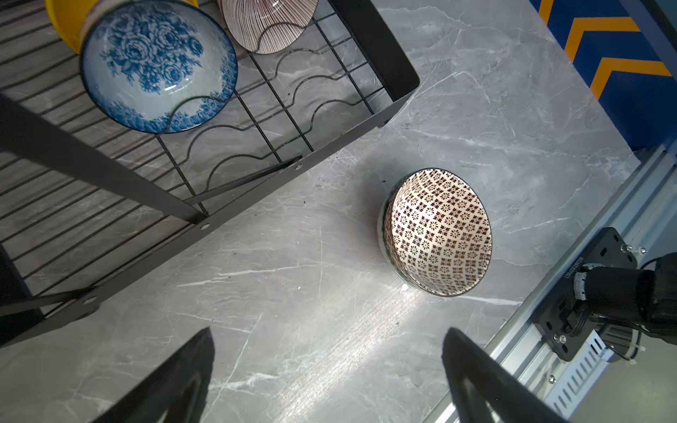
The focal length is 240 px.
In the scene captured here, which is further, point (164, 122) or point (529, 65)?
point (529, 65)

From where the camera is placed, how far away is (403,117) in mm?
325

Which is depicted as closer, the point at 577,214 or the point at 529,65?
the point at 577,214

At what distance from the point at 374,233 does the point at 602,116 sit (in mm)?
458

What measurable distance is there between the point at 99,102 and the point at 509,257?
0.474 meters

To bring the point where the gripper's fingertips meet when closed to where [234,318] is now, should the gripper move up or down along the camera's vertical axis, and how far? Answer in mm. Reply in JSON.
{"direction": "down", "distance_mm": 59}

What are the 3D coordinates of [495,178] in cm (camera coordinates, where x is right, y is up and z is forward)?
(23.9, 3.9, 34.2)

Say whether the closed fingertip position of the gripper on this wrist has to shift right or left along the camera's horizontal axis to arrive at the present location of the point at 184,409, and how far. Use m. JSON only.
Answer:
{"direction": "left", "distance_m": 0.046}

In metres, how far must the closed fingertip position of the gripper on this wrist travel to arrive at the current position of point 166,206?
0.120

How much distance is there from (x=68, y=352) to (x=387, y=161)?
37.7 cm

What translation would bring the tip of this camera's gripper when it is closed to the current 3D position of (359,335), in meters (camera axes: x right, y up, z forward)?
(0.034, -0.087, 0.180)

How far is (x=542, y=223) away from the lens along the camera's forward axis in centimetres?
34.7

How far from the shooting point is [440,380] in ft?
0.936

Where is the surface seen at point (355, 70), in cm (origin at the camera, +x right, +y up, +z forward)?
(3.4, 17.1, 31.8)

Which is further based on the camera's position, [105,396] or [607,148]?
[607,148]

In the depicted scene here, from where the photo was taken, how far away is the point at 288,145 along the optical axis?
28.6cm

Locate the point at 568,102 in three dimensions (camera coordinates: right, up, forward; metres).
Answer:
(0.395, 0.162, 0.392)

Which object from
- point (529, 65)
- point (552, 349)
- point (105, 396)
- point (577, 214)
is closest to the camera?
point (105, 396)

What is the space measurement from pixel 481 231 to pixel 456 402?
200 millimetres

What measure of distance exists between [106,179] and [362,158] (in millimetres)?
254

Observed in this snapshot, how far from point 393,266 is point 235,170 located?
0.197 meters

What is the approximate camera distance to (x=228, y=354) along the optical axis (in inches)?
9.65

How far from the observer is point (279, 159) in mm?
279

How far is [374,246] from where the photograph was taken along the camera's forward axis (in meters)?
0.292

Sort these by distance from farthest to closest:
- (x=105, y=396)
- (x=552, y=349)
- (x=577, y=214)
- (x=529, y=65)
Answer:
(x=529, y=65) → (x=577, y=214) → (x=552, y=349) → (x=105, y=396)

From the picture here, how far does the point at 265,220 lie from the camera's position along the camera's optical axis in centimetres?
27.1

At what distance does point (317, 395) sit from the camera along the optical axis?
25.6 cm
